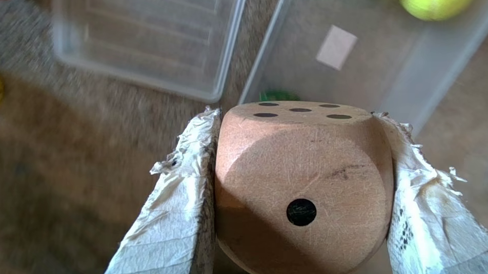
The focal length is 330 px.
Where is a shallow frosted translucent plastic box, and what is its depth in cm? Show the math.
Position in the image: (147, 8)
Edge pixels: (53, 29), (237, 29)
Size in pixels = 237 − 53 = 184 px
True size ≈ 20.9 cm
Distance = focal length × true size / size in pixels = 330 × 20.9 / 184 = 37.5 cm
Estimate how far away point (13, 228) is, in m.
0.514
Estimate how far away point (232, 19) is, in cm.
36.5
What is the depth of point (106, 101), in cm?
41.6
